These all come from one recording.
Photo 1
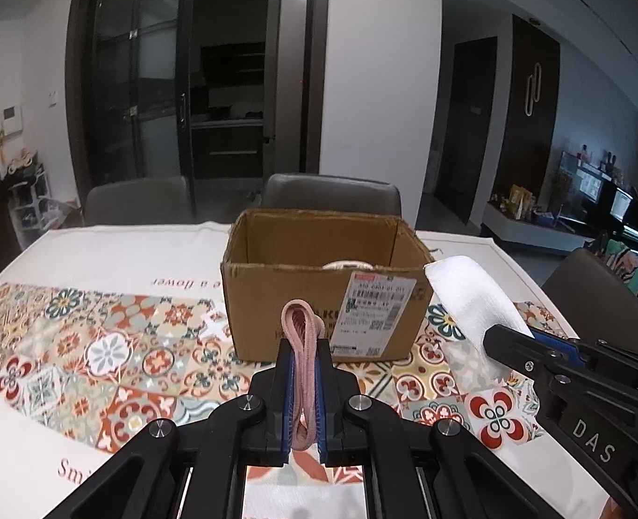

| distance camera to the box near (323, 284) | 29 centimeters |
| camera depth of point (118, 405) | 26 centimeters |
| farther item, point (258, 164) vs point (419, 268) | point (258, 164) |
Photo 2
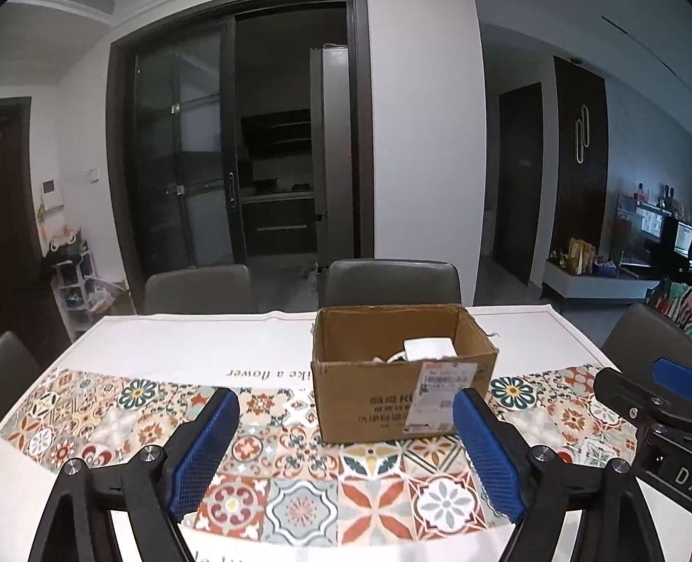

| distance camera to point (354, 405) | 36 centimeters |
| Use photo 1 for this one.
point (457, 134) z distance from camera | 289 centimeters |
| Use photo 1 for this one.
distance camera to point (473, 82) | 236 centimeters |
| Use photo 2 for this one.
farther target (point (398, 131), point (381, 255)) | point (381, 255) |
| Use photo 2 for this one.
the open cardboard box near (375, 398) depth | 36 centimeters |
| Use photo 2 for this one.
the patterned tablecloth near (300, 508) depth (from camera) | 30 centimeters |
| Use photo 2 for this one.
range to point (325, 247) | 185 centimeters |
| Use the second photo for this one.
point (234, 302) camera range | 82 centimeters |
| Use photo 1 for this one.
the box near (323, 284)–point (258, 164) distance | 325 centimeters |
